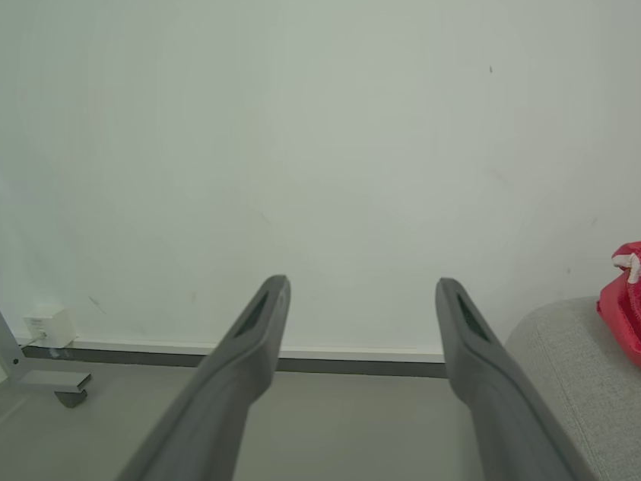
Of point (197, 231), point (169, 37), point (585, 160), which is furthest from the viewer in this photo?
point (197, 231)

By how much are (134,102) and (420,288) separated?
2.041 ft

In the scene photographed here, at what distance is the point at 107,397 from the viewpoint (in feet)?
2.916

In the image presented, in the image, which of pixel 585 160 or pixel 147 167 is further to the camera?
pixel 147 167

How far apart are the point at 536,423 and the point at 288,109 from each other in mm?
646

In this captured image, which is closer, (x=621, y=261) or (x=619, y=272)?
(x=621, y=261)

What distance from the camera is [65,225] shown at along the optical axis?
871 mm

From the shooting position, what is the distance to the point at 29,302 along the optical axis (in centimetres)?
100.0

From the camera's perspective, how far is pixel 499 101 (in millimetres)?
556

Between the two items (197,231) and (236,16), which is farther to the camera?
(197,231)

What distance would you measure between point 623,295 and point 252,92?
601 mm

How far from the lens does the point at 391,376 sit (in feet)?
2.635

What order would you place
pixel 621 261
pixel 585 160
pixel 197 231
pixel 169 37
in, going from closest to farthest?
pixel 621 261 → pixel 585 160 → pixel 169 37 → pixel 197 231

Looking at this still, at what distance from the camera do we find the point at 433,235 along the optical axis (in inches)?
26.16

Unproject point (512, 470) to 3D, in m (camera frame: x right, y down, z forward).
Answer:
(0.032, 0.038, 0.056)

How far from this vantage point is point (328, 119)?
2.094 ft

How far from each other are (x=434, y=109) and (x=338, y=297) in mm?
399

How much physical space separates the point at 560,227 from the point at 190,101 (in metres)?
0.676

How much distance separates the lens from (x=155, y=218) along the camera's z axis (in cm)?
80.2

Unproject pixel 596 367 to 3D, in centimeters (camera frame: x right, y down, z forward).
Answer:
(25.3, 11.6, 30.7)

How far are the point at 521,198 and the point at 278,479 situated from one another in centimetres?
63.5

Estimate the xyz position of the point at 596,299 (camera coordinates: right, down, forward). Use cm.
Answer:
(32.4, 6.8, 39.8)

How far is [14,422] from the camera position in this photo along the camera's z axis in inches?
33.52
